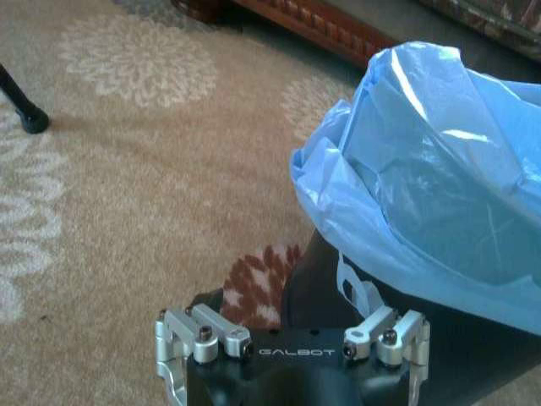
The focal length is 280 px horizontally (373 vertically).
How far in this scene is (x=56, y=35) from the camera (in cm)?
56.3

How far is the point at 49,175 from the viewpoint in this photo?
376 mm

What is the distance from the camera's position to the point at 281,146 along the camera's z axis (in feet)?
1.981

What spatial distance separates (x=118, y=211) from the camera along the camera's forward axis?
38.1 centimetres

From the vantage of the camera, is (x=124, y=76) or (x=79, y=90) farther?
(x=124, y=76)

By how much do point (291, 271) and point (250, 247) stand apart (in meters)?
0.068

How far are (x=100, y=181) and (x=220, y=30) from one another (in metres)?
0.594

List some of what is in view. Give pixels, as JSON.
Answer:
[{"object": "bin", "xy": [320, 283]}, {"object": "bag", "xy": [431, 178]}]

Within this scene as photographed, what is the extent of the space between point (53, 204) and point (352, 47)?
0.762 meters

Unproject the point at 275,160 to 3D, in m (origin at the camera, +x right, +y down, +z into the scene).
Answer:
(0.003, -0.072, 0.572)

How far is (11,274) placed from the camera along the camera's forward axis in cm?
29.5

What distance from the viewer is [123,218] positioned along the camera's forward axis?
1.241 ft

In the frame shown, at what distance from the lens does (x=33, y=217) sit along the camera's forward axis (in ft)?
1.106

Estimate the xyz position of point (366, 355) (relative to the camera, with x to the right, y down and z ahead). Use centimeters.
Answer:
(4.1, 5.0, 12.2)

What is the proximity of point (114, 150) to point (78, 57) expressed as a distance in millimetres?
232

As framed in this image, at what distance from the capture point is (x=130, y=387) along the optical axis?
0.273 meters

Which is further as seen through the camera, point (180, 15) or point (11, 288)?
point (180, 15)

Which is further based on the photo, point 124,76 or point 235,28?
point 235,28
